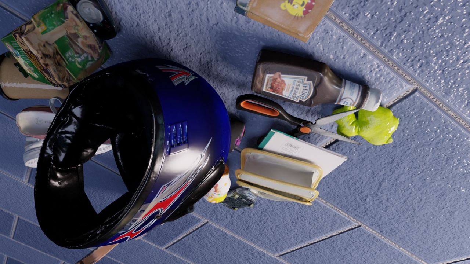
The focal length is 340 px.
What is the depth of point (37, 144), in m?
0.713
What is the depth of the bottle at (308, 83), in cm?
52.3
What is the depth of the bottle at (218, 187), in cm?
76.2
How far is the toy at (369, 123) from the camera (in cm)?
55.9
